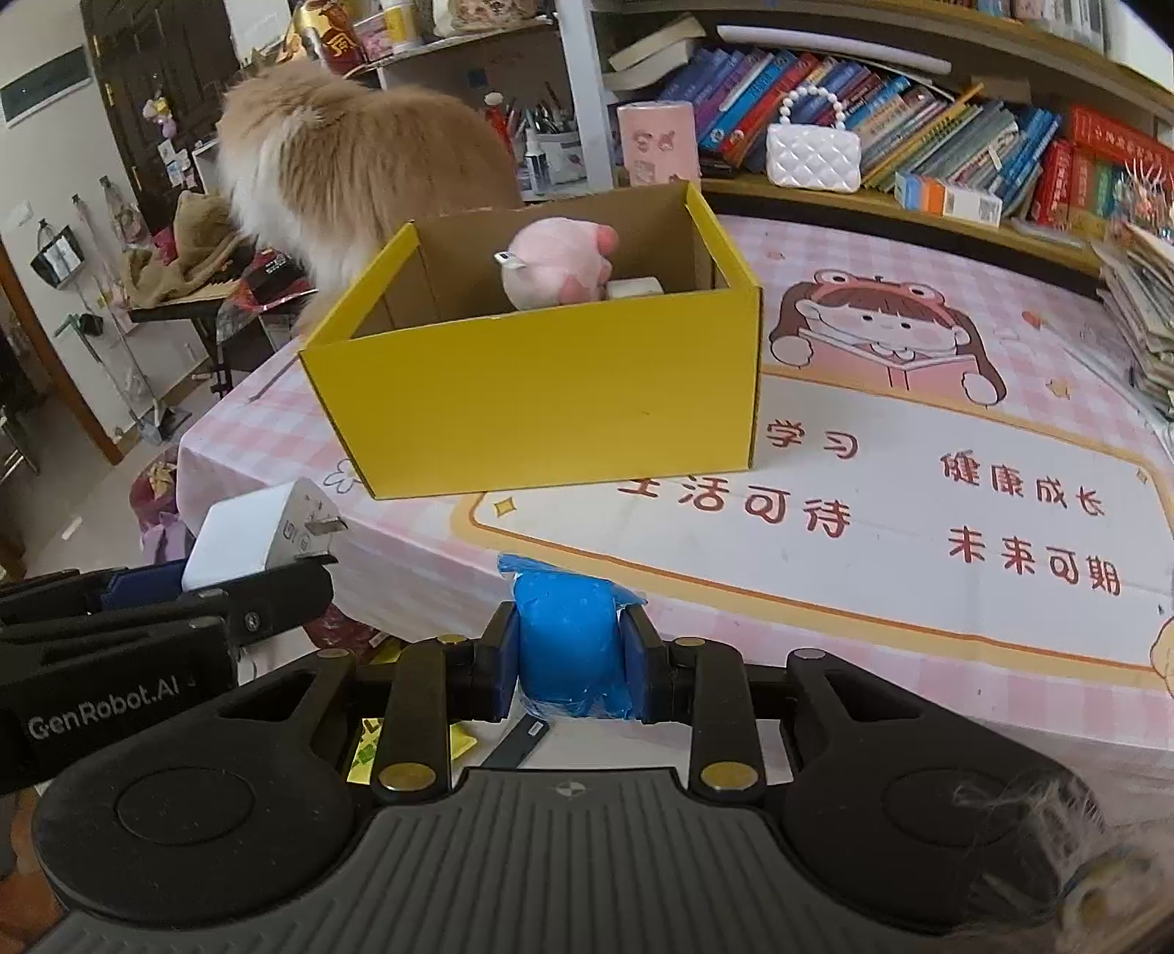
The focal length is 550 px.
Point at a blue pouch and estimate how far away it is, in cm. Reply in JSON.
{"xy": [572, 650], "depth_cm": 12.7}
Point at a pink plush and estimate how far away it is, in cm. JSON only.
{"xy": [556, 263], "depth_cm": 35.4}
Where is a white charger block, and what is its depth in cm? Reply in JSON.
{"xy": [254, 531], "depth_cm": 15.3}
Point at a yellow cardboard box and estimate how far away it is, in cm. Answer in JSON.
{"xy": [446, 389], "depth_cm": 27.7}
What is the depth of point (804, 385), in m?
0.362
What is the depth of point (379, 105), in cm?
41.9
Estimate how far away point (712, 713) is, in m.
0.071
